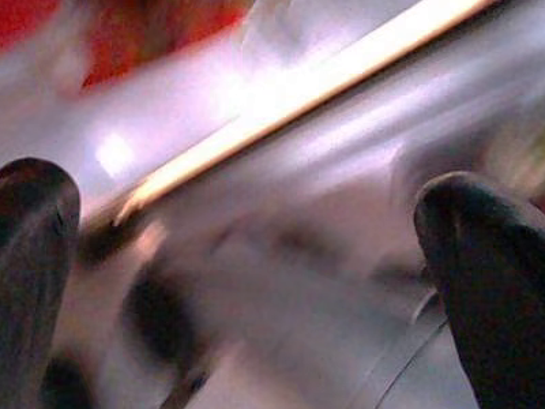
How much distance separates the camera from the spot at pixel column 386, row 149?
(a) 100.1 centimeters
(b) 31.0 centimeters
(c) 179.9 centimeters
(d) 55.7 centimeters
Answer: (d)
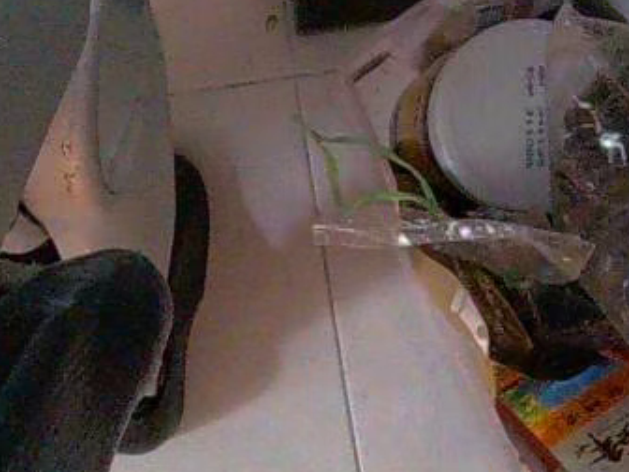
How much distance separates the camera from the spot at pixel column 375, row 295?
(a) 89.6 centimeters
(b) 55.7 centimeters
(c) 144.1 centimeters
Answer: (b)
